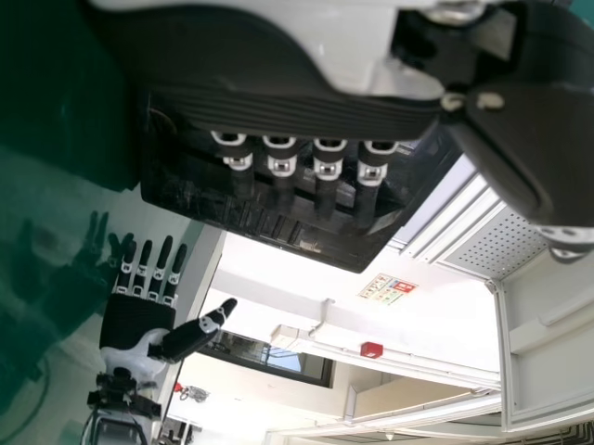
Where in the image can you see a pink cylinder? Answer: not found
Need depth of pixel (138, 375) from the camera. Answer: approximately 314 mm
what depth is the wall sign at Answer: approximately 1043 mm
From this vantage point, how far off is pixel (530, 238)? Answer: approximately 771 mm
